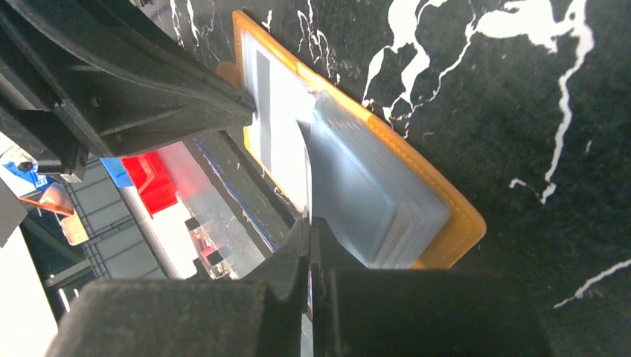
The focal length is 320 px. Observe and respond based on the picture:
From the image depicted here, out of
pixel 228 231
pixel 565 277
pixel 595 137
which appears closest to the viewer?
pixel 595 137

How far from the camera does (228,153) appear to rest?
0.327m

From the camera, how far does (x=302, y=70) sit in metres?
0.144

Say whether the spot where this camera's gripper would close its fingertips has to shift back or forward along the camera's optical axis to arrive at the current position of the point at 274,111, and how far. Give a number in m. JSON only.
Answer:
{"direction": "forward", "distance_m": 0.028}

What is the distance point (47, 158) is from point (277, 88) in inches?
4.44

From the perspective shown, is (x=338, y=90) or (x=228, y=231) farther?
(x=228, y=231)

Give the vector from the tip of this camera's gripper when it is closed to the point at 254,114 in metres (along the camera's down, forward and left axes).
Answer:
(-0.061, 0.050, 0.036)

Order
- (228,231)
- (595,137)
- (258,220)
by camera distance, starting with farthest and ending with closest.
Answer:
(228,231) → (258,220) → (595,137)

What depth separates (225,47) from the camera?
0.205m

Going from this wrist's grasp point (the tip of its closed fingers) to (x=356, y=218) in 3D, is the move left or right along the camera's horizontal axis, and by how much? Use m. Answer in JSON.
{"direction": "right", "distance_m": 0.018}

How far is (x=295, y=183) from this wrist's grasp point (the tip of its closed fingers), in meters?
0.041

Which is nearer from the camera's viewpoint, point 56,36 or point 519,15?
point 519,15

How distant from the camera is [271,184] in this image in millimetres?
259

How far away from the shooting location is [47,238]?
7.606 feet

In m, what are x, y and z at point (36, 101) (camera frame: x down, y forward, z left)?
(-0.031, 0.122, 0.107)

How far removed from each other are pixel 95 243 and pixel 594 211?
9.010ft

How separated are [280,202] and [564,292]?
20.5 centimetres

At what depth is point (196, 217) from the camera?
2.518 ft

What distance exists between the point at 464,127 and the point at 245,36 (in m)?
0.123

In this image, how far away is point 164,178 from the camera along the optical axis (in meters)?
0.769

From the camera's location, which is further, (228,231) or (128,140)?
(228,231)

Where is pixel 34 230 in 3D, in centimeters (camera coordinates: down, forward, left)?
(35.1, 231.6, 204.4)

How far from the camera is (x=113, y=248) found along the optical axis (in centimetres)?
226.5

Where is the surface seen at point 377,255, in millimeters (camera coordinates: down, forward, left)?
(29, 126, -24)

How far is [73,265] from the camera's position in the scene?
230.6 cm

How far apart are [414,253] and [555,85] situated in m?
0.073

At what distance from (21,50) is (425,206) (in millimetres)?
149
